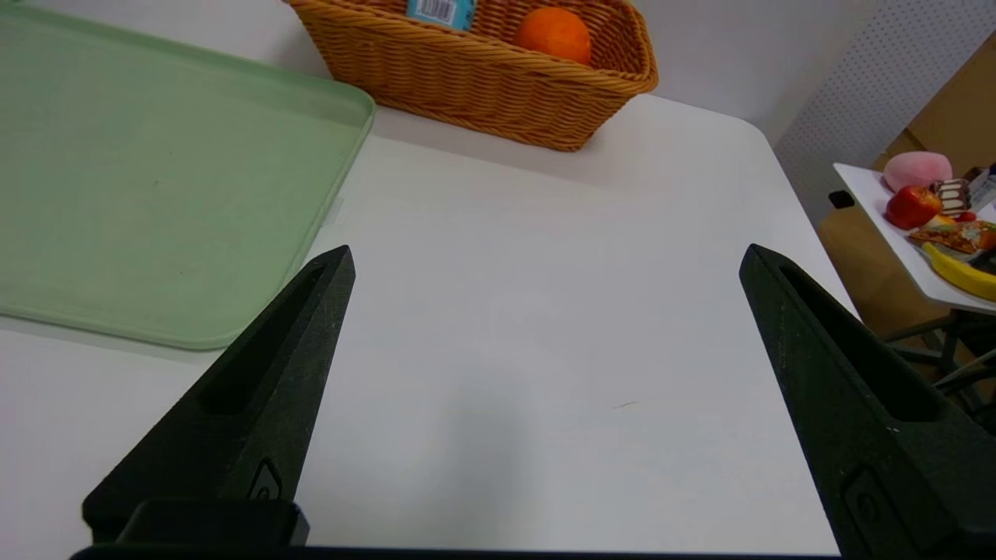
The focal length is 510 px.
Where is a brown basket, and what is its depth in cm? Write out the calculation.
Pixel: (447, 75)
Edge pixels: (332, 75), (657, 75)
Span in the image = 657 − 332 = 325 px
True span ≈ 26.5 cm
Distance from the camera = focal length × true span / span in the image = 510 × 26.5 / 325 = 41.6 cm
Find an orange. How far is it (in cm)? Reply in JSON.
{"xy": [551, 33], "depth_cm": 42.8}
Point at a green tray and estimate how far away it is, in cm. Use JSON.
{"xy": [177, 146], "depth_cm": 34.5}
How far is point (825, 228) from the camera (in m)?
2.021
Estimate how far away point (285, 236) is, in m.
0.312
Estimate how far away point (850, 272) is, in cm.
184.6
